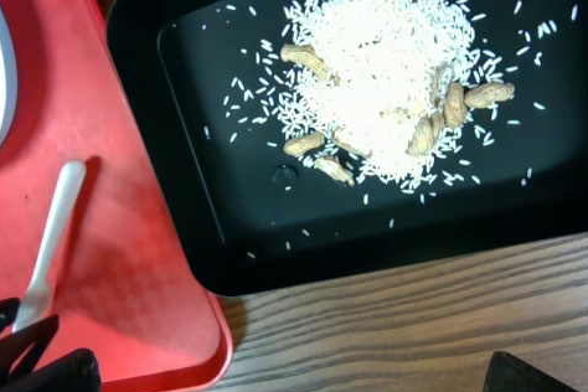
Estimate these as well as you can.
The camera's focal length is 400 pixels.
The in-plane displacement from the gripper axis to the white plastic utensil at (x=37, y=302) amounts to 20 cm left and 12 cm down.
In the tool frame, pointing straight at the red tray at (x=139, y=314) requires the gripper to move down.
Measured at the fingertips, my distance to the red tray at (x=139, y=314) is 26 cm.
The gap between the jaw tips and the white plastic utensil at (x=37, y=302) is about 30 cm.
